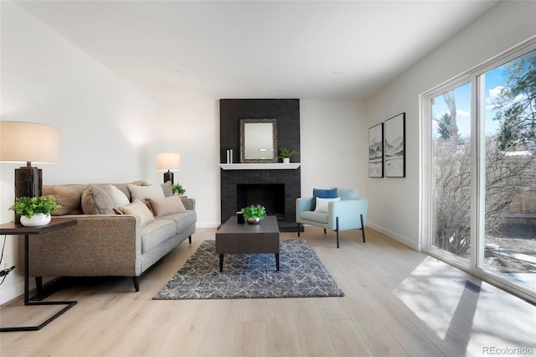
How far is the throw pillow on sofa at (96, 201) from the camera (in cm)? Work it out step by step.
Edge pixels: (81, 203), (114, 203)
Physical size ≈ 32.5 cm
Size in pixels = 114 - 81 = 33 px
Focal length ≈ 250 px
Distance from the camera = focal length * physical size / size in pixels = 250 * 32.5 / 33 = 246.2 cm
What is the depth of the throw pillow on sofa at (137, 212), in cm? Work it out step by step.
Edge pixels: (121, 206), (150, 222)
Physical size ≈ 36.0 cm
Size in pixels = sqrt((150 - 121)^2 + (222 - 206)^2) = 33 px
Distance from the camera = focal length * physical size / size in pixels = 250 * 36.0 / 33 = 272.7 cm
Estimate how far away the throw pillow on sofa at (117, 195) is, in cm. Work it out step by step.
Edge pixels: (111, 184), (123, 206)
Physical size ≈ 27.6 cm
Size in pixels = sqrt((123 - 111)^2 + (206 - 184)^2) = 25 px
Distance from the camera = focal length * physical size / size in pixels = 250 * 27.6 / 25 = 276.0 cm
